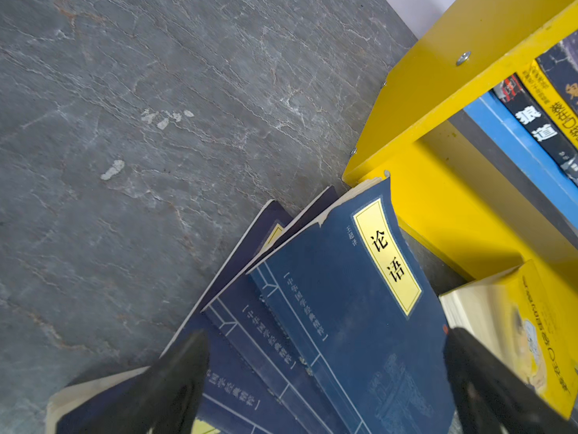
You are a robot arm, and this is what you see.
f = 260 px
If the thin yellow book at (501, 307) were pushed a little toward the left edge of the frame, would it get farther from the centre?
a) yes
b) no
b) no
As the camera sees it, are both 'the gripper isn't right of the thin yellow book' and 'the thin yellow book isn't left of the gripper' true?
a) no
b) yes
b) yes
